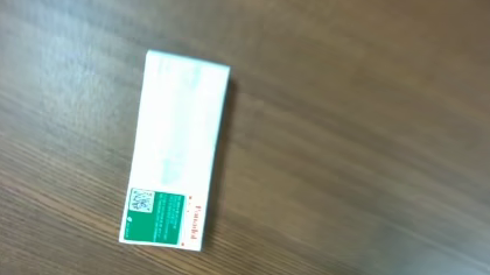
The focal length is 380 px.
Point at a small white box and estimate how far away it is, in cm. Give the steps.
Pixel: (184, 85)
Edge pixels: (160, 244), (188, 59)
Span in pixels = √((188 - 160)² + (244 - 59)²) = 187 px
Physical span ≈ 11.8 cm
Distance from the camera = focal length × physical span / span in pixels = 380 × 11.8 / 187 = 24.0 cm
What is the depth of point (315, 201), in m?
0.28
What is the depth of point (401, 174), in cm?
29.3
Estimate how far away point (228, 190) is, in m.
0.27
